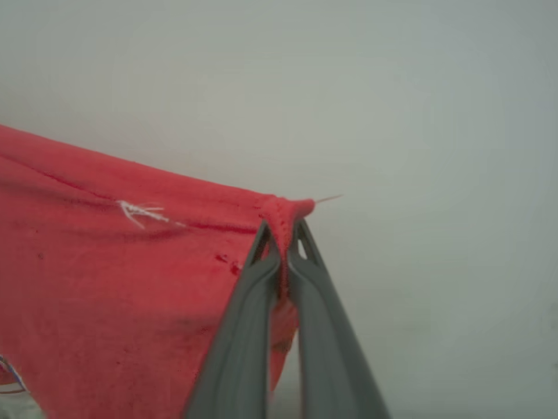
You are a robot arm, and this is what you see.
| depth to the point at (419, 190) | 0.28 meters |
| distance from camera to the point at (445, 83) | 0.24 meters |
| less depth (the point at (260, 161) vs the point at (435, 308)) | The point at (260, 161) |
| measured depth of the point at (537, 56) | 0.22 meters |
| spatial distance the point at (435, 308) to the point at (445, 83) | 0.25 meters |
